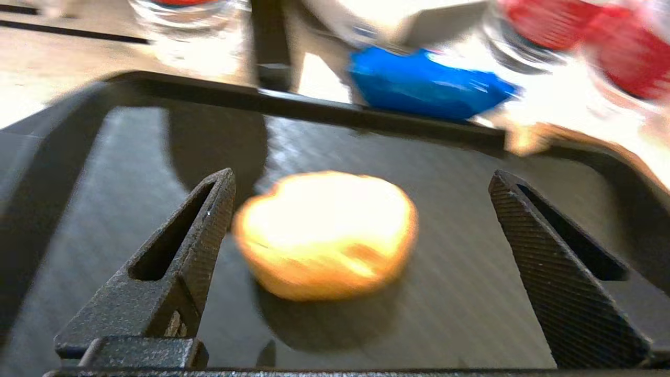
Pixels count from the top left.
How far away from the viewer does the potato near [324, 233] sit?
Roughly 15.4 cm.
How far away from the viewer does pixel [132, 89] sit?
Roughly 22.2 cm.
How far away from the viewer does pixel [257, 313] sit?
Roughly 18.6 cm.
